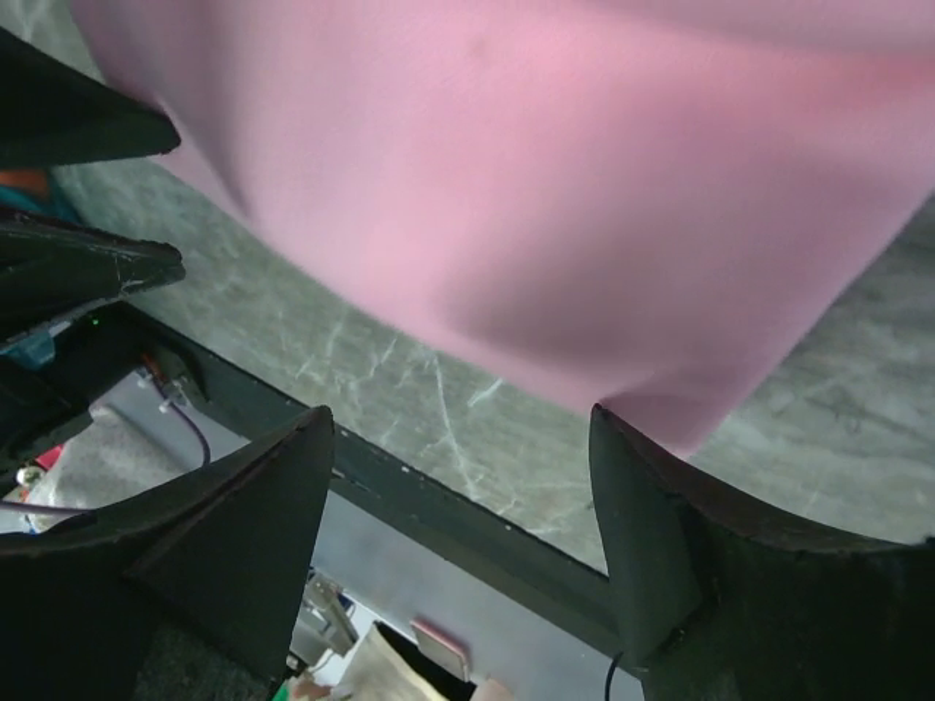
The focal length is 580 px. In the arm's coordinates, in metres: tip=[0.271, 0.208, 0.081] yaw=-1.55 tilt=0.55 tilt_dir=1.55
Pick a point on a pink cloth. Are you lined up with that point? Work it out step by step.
Pink cloth: pixel (608, 200)
Where the gripper would land: (540, 312)
Gap right in the image ~ 0.014 m
Gap up in the image ~ 0.044 m
Image right, in the arm's axes = (cos(yaw), sin(yaw)) = (cos(-1.55), sin(-1.55)) = (0.021, -1.000)
Image up, in the arm's axes = (-sin(yaw), cos(yaw)) = (1.000, 0.021)
Move = gap right * image right + gap up * image up = 0.014 * (0.021, -1.000) + 0.044 * (1.000, 0.021) = (0.044, -0.013) m
Target = tip + move = (0.271, 0.208) + (0.044, -0.013) = (0.315, 0.195) m
Distance to move = sqrt(0.044**2 + (-0.013)**2) = 0.046 m
Lined up (within 0.02 m)? 0.046 >= 0.02, so no
